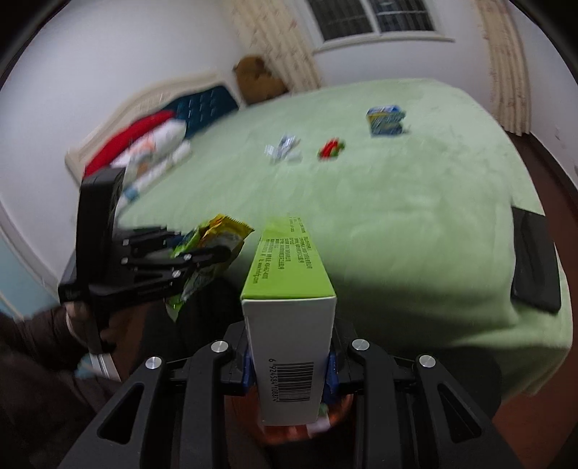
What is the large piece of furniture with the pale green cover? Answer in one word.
Bed

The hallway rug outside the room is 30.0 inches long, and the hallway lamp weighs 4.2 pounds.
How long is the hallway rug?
30.0 inches

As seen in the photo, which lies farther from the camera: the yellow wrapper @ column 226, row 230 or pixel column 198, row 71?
pixel column 198, row 71

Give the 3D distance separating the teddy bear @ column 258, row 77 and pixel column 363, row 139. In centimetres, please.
225.7 centimetres

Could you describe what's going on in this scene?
A robot's view shows a bedroom with a large bed covered in a pale green sheet, with pillows at the headboard and a few small items scattered on top. A black robotic arm on the left holds a crumpled, shiny wrapper. In front, a green and white carton is held upright near the edge of the bed.

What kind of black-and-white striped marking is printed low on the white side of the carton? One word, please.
Barcode

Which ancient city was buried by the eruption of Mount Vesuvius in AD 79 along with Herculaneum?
Pompeii

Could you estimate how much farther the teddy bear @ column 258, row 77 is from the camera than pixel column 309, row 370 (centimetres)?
178.8 centimetres

